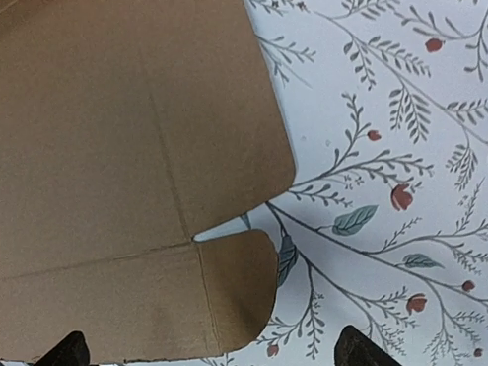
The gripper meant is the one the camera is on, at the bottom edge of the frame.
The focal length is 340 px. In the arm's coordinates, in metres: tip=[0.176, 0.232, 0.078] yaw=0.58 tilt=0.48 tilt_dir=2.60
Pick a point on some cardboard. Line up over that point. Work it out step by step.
Cardboard: pixel (86, 119)
Spot straight below the gripper: (240, 283)
Gap right in the image ≈ -0.082 m
Gap up in the image ≈ 0.086 m
Image right, in the arm's axes = (cos(yaw), sin(yaw)) = (cos(0.58), sin(0.58)) = (0.836, 0.548)
Image up, in the arm's axes = (-sin(yaw), cos(yaw)) = (-0.548, 0.836)
Move = gap right · image right + gap up · image up = -0.082 · (0.836, 0.548) + 0.086 · (-0.548, 0.836) = (-0.116, 0.027) m
New position = tip + move = (0.176, 0.232) + (-0.116, 0.027) = (0.060, 0.259) m
Length of the move = √((-0.116)² + 0.027²) = 0.119 m
Lined up to begin with (within 0.02 m)? 0.119 ≥ 0.02, so no
